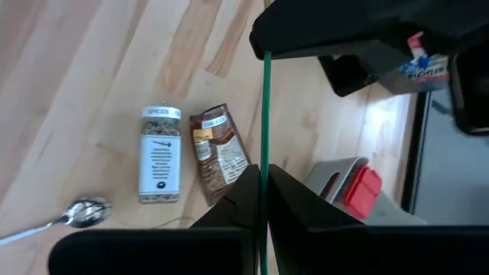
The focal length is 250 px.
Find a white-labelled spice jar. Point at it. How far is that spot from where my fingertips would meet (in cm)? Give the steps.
Where the fingertips would meet: at (267, 177), depth ~ 10.9 cm
White-labelled spice jar: at (160, 155), depth ~ 27.0 cm
Forward = object depth - fingertip depth = 27.0 - 10.9 = 16.1 cm
Right of the fingertips ~ -10.1 cm
Down from the fingertips ~ 0.3 cm
Total distance = sqrt(forward**2 + right**2 + down**2) = sqrt(16.1**2 + (-10.1)**2 + 0.3**2) = 19.0 cm
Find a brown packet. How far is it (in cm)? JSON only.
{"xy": [220, 153], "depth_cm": 32.7}
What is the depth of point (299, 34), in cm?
8.7
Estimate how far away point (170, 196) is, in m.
0.274
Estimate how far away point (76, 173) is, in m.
0.273
